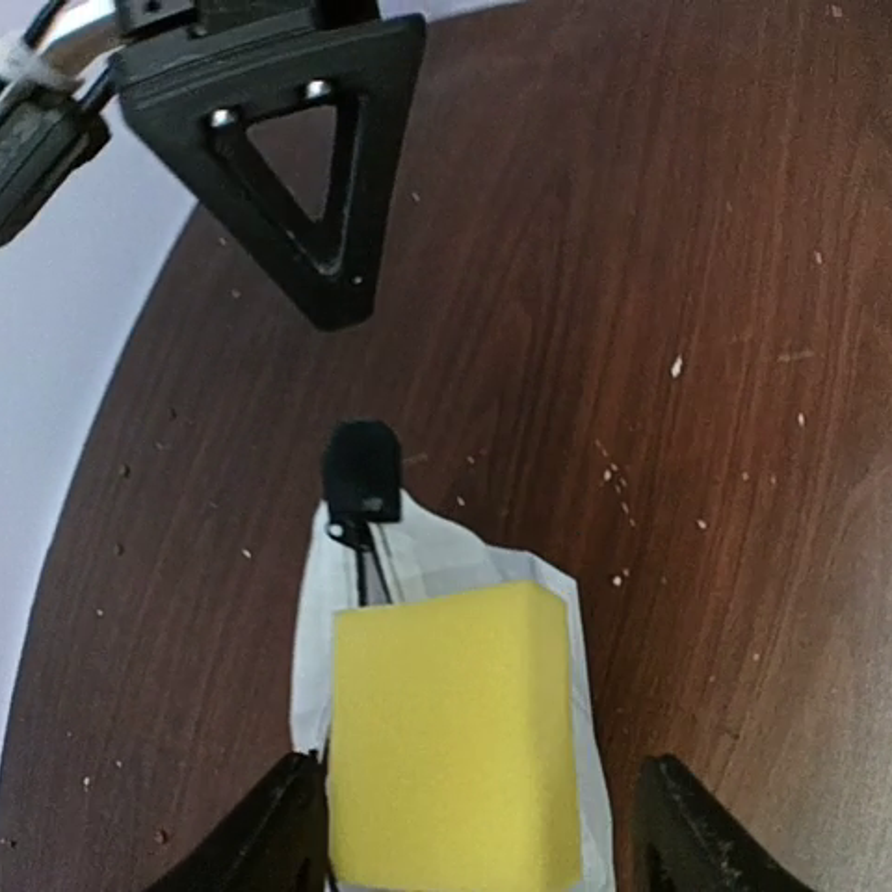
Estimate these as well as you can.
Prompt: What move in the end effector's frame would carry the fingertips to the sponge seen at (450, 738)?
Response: left by 0.8 centimetres, then down by 4.4 centimetres, then forward by 4.9 centimetres

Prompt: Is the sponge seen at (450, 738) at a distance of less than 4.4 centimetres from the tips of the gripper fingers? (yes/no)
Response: no

